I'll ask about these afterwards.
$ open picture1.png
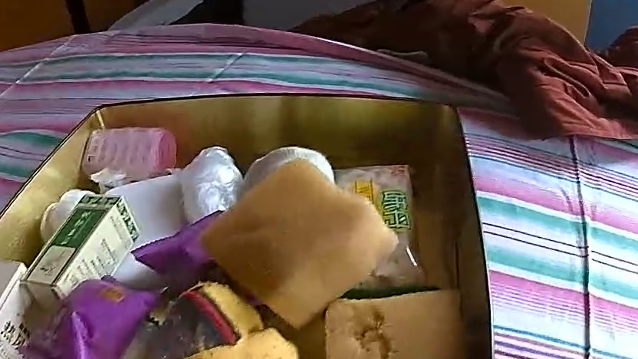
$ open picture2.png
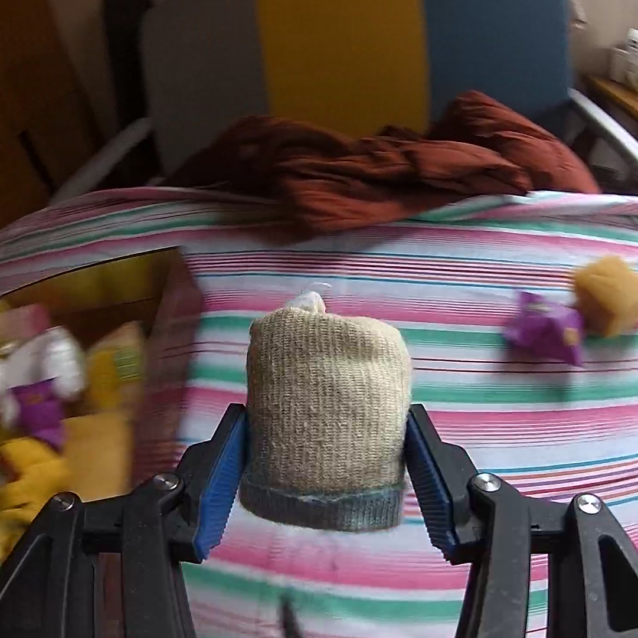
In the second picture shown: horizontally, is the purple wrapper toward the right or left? right
